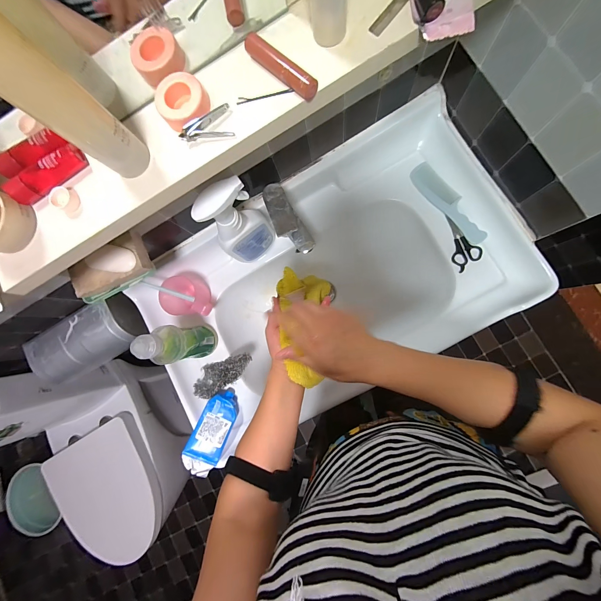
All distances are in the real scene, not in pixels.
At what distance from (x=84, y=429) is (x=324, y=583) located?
1249mm

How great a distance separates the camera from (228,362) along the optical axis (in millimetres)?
656

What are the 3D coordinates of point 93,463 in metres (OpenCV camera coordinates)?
(-0.777, 0.614, 1.035)

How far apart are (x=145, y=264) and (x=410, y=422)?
20.11 inches

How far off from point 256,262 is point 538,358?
135.1 cm

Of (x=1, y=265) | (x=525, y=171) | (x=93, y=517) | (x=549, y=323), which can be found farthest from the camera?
(x=549, y=323)

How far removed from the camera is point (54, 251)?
30.9 cm

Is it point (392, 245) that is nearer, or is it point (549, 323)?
point (392, 245)

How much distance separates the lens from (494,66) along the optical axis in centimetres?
43.6

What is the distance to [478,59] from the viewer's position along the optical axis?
0.46m

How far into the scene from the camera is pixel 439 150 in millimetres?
606

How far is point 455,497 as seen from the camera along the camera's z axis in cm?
23.2

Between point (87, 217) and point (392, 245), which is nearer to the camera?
point (87, 217)

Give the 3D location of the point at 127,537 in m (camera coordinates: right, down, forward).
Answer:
(-0.616, 0.844, 0.980)

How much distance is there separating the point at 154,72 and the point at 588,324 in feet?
5.84

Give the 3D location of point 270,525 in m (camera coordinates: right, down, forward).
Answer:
(-0.037, 0.278, 0.341)

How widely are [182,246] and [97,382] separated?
2.469 ft

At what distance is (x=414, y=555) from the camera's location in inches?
8.30

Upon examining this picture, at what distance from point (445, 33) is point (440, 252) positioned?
0.43 metres

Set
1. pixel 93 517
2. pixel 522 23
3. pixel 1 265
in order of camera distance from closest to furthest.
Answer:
pixel 1 265 < pixel 522 23 < pixel 93 517

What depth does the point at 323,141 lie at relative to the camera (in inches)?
21.79

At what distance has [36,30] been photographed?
23.2cm

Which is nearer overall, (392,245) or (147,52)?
(147,52)
